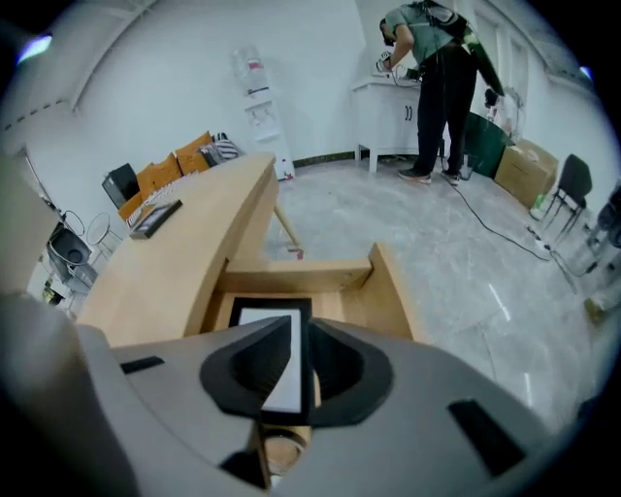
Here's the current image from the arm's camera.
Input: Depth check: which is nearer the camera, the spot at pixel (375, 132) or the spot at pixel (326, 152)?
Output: the spot at pixel (375, 132)
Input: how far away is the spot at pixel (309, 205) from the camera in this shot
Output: approximately 1.001 meters
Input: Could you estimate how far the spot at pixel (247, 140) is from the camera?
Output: approximately 1.342 meters
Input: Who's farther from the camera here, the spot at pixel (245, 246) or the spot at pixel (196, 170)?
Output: the spot at pixel (196, 170)
